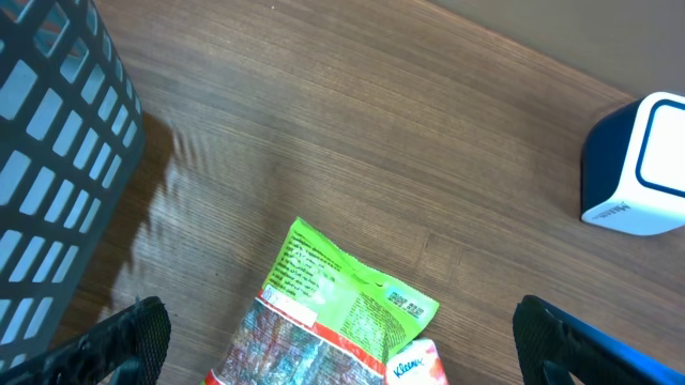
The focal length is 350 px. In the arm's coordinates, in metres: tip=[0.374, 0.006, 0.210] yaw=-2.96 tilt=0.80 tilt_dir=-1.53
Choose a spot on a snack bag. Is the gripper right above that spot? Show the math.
Snack bag: at (334, 317)
Spot straight below the gripper: (306, 314)
Error right in the image ≈ 0.022 m
Error up in the image ≈ -0.002 m
Image right, in the arm's axes = (cos(yaw), sin(yaw)) = (cos(-2.96), sin(-2.96)) = (-0.984, -0.181)
Image up, in the arm's axes = (-sin(yaw), cos(yaw)) = (0.181, -0.984)
Move = error right * image right + error up * image up = 0.022 * (-0.984, -0.181) + (-0.002) * (0.181, -0.984) = (-0.022, -0.002) m
Goal = tip + move = (0.374, 0.006) + (-0.022, -0.002) = (0.352, 0.004) m
Distance to move = sqrt((-0.022)^2 + (-0.002)^2) = 0.022 m
Lined up (within 0.02 m)? 0.022 >= 0.02, so no
